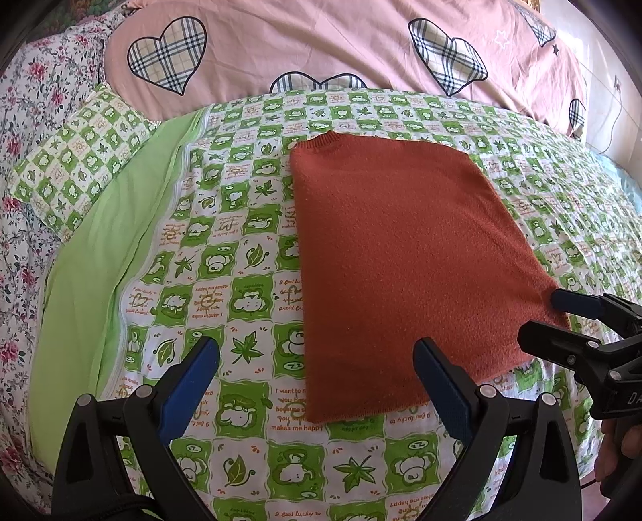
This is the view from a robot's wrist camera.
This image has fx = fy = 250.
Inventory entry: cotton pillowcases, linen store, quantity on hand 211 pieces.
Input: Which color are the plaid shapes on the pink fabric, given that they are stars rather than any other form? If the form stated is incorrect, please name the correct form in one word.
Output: Hearts.
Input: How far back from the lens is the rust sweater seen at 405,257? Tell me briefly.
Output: Around 7.3 inches.
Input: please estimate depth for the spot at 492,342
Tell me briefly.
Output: About 5.6 inches.
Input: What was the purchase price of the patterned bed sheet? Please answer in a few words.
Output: The photo cannot show that.
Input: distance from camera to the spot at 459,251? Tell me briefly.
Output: About 7.3 inches from the camera.
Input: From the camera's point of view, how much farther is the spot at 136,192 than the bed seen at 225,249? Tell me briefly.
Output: The gap is 2.9 inches.
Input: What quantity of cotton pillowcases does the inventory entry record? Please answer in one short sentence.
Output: The entry records 211 pieces.
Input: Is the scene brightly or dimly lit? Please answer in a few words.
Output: It is brightly lit.
